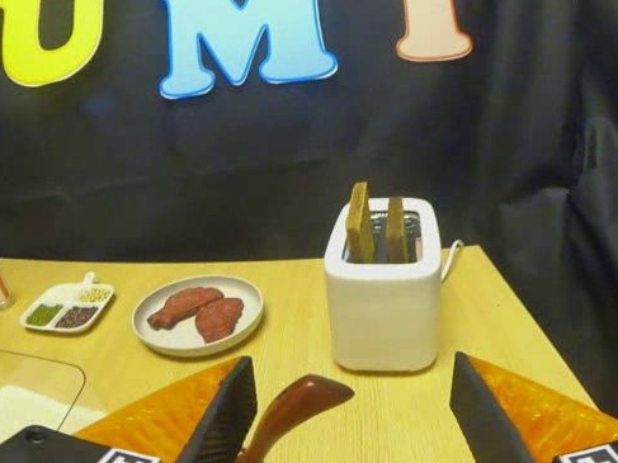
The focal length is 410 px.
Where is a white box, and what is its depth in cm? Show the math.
Position in the image: (380, 292)
Opposite edges: (326, 284), (439, 284)
Apparent span = 439 - 326 = 113 px
Physical span ~ 11.8 cm
Distance = focal length * physical span / apparent span = 410 * 11.8 / 113 = 42.8 cm
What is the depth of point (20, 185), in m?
0.713
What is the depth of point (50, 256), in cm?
77.5
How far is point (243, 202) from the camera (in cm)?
82.9
